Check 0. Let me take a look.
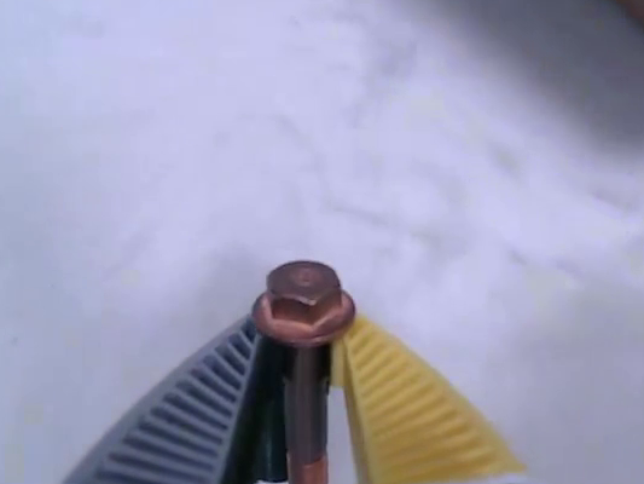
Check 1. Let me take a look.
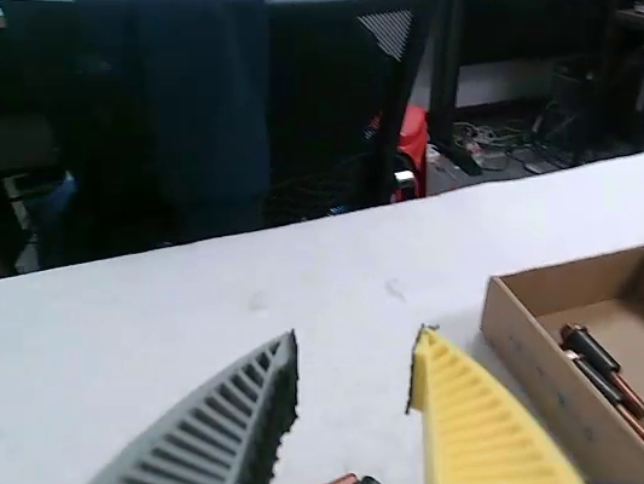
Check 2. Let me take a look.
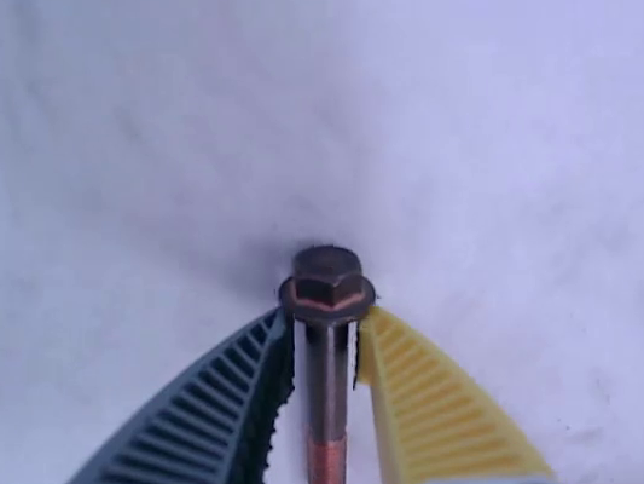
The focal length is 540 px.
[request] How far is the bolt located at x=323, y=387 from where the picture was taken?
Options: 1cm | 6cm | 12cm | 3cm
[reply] 12cm
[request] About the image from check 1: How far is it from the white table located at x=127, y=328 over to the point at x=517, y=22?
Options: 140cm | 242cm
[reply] 242cm
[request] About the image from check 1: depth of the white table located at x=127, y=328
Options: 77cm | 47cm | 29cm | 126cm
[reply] 47cm
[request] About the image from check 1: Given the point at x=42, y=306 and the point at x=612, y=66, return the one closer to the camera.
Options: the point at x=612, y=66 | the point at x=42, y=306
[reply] the point at x=42, y=306
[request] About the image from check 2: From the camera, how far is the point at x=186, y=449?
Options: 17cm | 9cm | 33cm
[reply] 9cm
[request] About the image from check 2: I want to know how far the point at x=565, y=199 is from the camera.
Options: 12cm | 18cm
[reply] 12cm
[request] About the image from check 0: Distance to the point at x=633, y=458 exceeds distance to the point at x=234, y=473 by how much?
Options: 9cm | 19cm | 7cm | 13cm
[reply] 7cm
